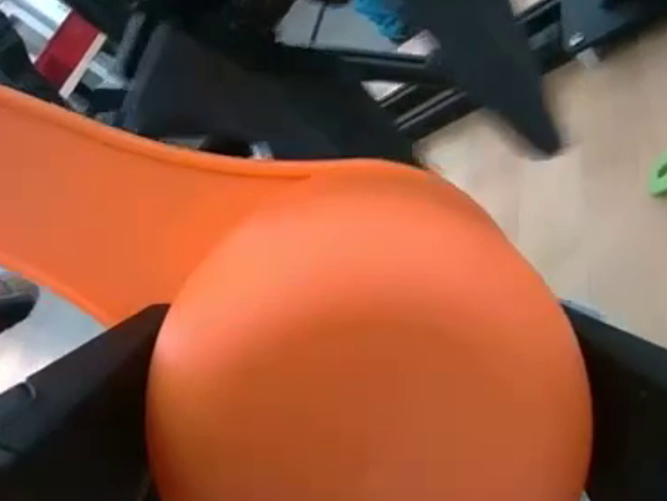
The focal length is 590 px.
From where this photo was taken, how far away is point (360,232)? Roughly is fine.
8cm

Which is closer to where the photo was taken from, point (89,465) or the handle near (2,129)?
Point (89,465)

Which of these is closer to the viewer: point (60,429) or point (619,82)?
Point (60,429)

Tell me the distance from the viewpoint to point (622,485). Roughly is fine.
8cm

